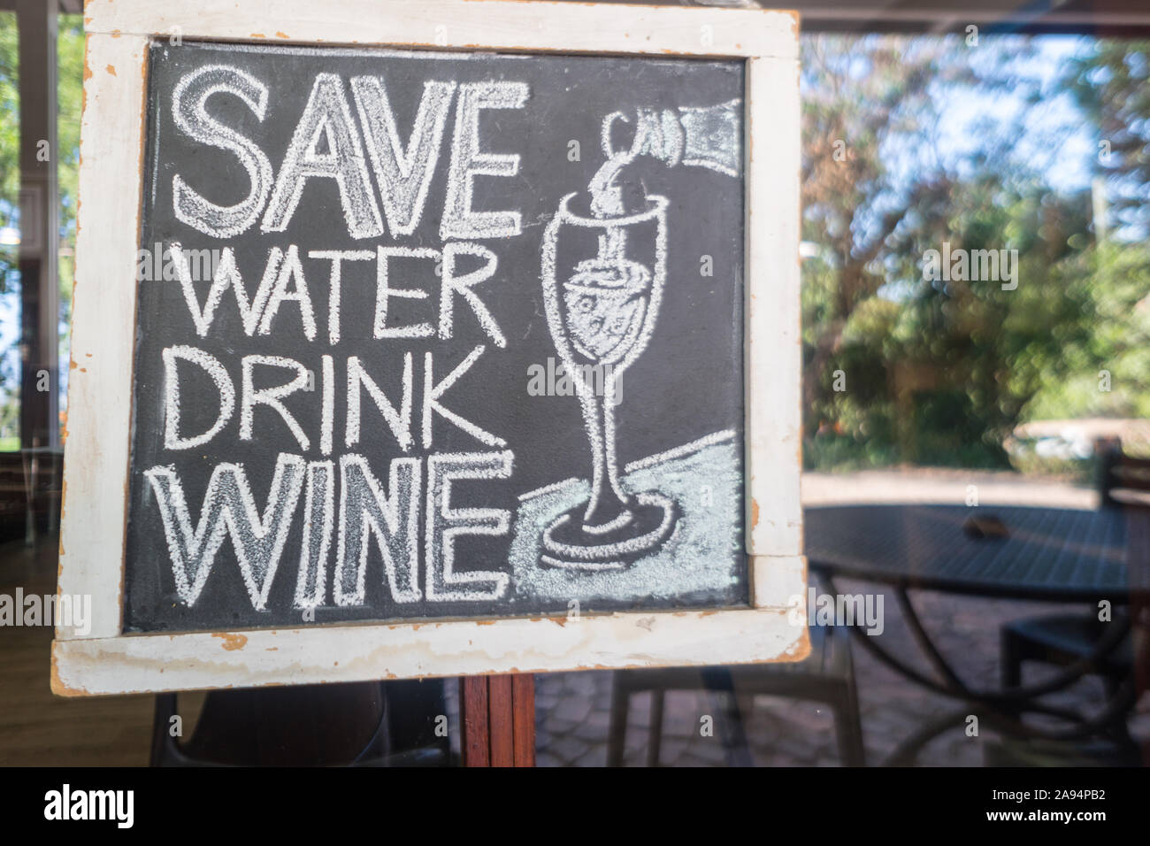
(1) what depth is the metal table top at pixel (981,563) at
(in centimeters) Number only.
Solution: 226.2
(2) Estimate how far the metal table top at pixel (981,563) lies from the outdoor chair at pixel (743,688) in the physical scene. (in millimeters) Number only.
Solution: 768
